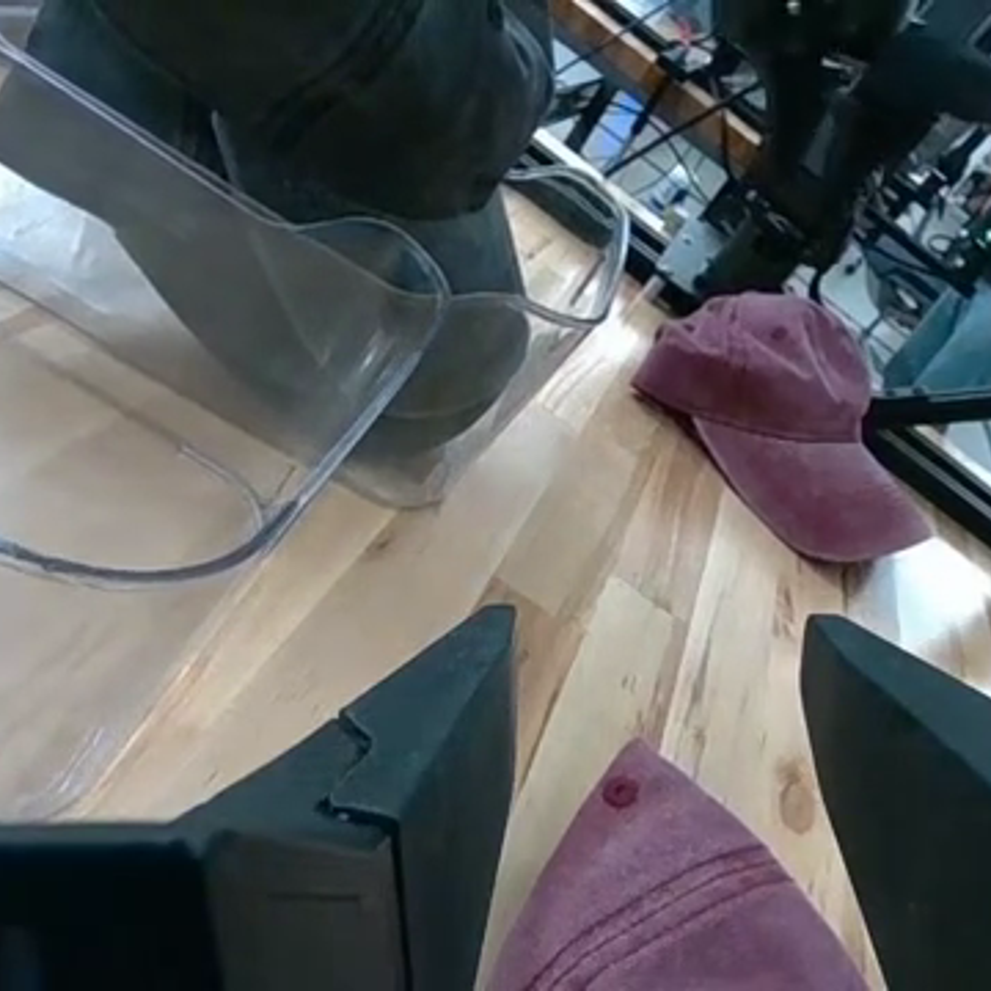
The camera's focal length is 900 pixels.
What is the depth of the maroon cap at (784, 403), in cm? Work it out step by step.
Actual span ~ 18.9 cm
Opposite edges: (697, 313), (917, 541)
Span in the image = sqrt((917 - 697)**2 + (541 - 313)**2) = 317 px
Distance from the camera = focal length * actual span / span in the image = 900 * 18.9 / 317 = 53.7 cm
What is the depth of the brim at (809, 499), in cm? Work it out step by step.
Actual span ~ 6.4 cm
Opposite edges: (801, 551), (818, 445)
Span in the image = sqrt((818 - 801)**2 + (551 - 445)**2) = 107 px
Distance from the camera = focal length * actual span / span in the image = 900 * 6.4 / 107 = 53.8 cm
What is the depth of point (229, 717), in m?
0.25
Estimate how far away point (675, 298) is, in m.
0.69
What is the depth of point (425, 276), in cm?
28.0
